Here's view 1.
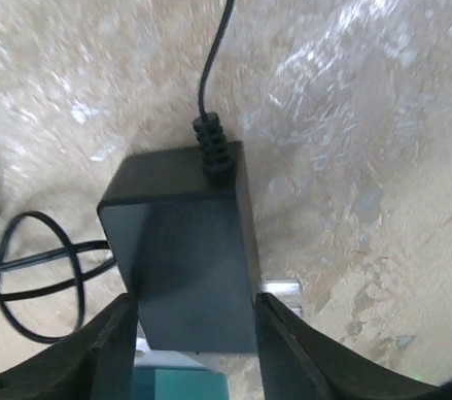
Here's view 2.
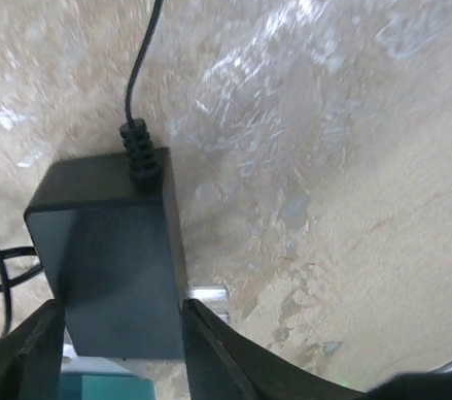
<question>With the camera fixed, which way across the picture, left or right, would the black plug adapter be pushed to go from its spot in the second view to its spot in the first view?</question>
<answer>right</answer>
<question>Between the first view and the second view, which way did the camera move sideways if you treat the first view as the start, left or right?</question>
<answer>right</answer>
